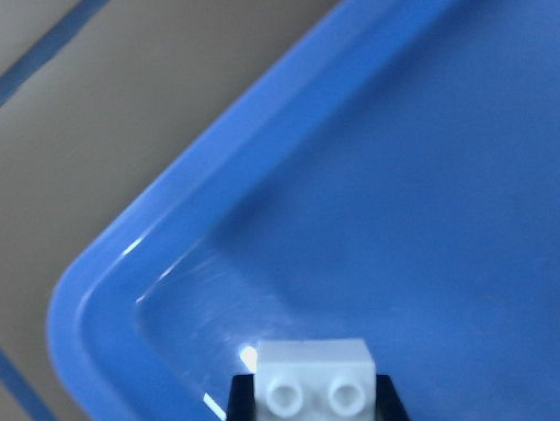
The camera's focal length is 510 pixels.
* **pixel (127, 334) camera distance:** 22.0 centimetres
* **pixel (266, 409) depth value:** 13.2 centimetres
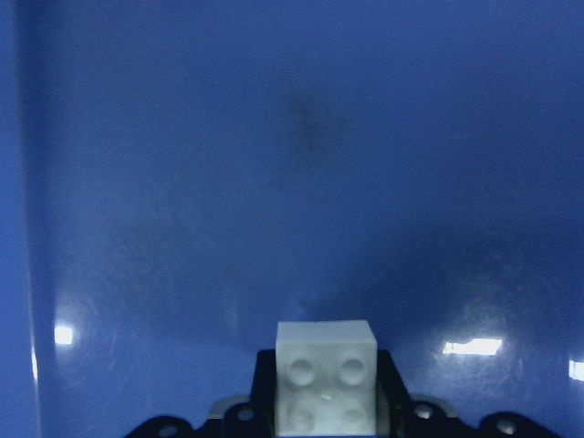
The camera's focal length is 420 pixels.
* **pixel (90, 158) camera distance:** 16.1 centimetres
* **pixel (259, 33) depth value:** 15.4 centimetres
